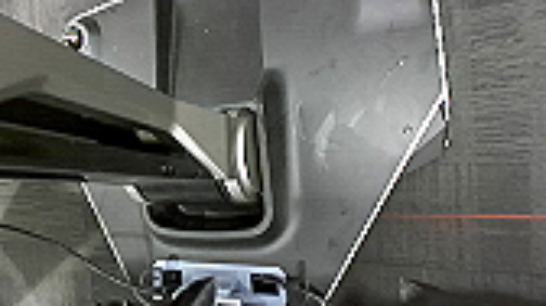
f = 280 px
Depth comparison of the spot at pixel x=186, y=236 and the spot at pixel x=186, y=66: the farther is the spot at pixel x=186, y=66.
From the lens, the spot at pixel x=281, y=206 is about 16.2 inches away.
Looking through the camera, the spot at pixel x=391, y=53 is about 14.5 inches away.
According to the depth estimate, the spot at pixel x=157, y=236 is 18.8 inches from the camera.
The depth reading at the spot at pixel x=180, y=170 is 13.6 inches.
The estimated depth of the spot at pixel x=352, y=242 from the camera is 14.8 inches.
